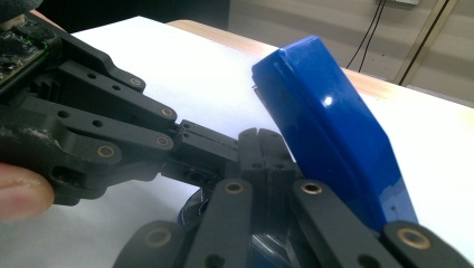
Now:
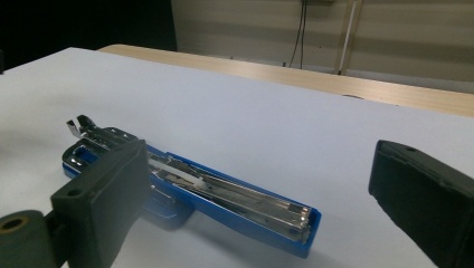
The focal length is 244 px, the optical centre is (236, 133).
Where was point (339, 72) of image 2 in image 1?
[398, 86]
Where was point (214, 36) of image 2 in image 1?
[266, 23]
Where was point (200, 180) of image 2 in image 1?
out of view
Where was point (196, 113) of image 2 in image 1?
hidden
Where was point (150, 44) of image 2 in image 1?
[203, 21]
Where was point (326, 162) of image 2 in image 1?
out of view
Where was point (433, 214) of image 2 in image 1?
on the gripper
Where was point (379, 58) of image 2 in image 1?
[452, 79]
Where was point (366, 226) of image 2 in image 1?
out of view
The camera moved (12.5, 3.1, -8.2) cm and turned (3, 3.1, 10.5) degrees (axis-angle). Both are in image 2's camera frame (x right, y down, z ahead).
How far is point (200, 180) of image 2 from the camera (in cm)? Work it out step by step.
In image 1: out of view, so can't triangulate
Depth ≈ 15.5 cm
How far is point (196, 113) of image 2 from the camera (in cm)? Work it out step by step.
In image 1: hidden, so can't triangulate
Depth ≈ 27.6 cm
